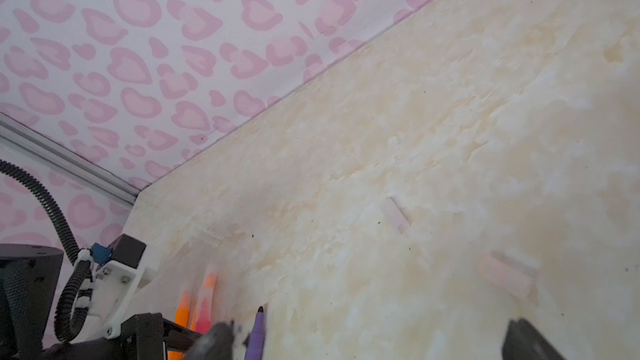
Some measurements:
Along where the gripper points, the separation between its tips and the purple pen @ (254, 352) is 0.163 m.
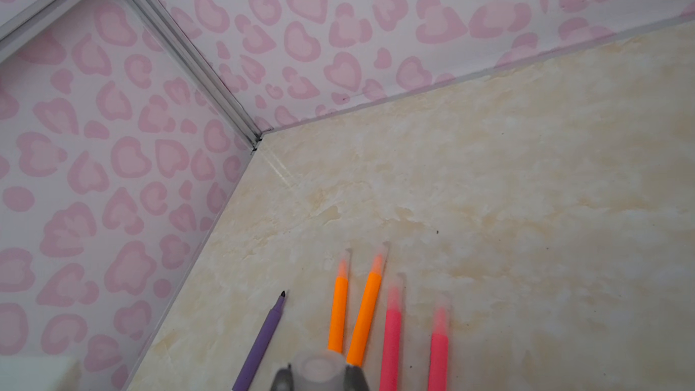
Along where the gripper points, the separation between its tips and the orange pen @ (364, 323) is 0.195 m.
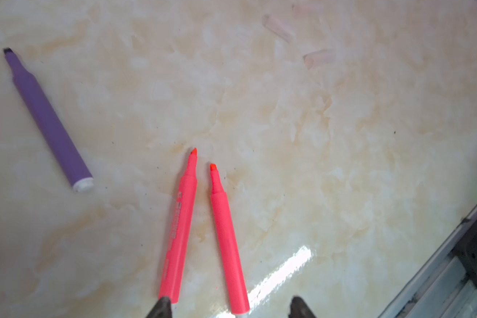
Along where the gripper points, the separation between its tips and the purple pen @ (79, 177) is 0.103 m.
